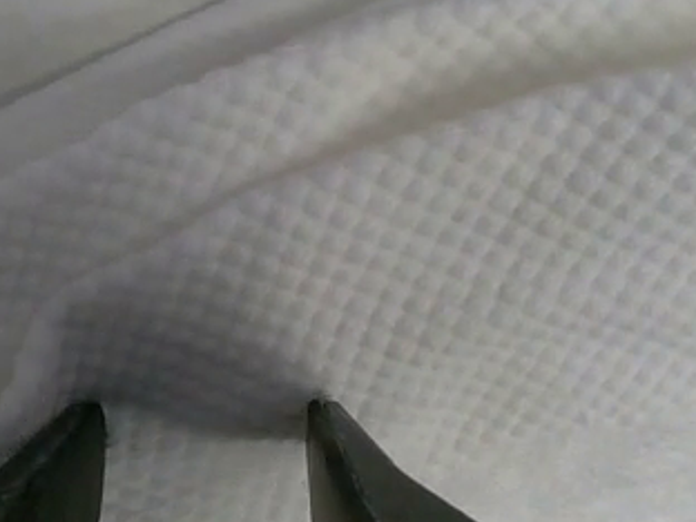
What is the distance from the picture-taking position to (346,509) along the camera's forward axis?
99 mm

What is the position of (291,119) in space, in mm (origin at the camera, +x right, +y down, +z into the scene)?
(-9, -21, 131)

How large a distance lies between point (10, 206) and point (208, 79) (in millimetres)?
35

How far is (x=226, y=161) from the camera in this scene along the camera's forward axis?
130 millimetres

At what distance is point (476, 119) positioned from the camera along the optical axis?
139 millimetres

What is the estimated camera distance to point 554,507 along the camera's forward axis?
0.618ft

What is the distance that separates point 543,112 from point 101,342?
79 millimetres

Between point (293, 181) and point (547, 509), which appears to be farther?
point (547, 509)

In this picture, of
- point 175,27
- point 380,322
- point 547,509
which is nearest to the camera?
point 175,27

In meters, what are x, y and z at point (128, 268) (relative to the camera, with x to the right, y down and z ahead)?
(-0.034, 0.001, 0.131)

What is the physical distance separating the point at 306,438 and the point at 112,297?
43mm

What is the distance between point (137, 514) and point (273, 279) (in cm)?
5.1

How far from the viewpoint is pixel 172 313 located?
136 millimetres

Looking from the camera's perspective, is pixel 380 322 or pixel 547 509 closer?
pixel 380 322

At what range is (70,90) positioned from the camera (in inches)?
5.01

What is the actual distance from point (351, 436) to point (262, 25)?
0.064m

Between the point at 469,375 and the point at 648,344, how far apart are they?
0.116ft

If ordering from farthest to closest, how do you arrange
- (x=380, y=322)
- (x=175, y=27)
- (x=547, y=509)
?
(x=547, y=509), (x=380, y=322), (x=175, y=27)

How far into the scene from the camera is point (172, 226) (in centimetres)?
13.1

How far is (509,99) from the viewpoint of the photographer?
14.2 cm

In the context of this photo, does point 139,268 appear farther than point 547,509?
No

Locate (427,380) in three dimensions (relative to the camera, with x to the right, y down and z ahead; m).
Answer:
(0.014, 0.021, 0.158)

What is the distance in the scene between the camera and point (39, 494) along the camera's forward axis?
3.92 inches
